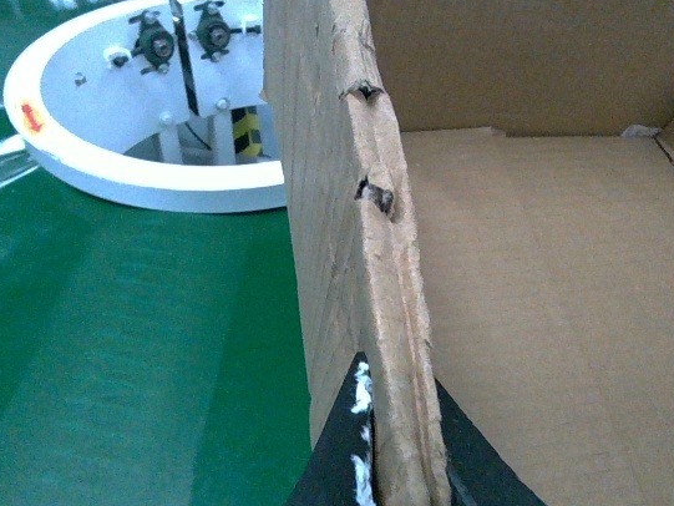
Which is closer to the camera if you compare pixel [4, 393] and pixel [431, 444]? Pixel [431, 444], by the look of it.
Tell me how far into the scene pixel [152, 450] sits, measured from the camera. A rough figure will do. It's roughly 353 millimetres from the lens.
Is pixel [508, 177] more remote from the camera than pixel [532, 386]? yes
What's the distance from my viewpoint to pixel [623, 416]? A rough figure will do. Roughly 262 millimetres from the viewpoint.
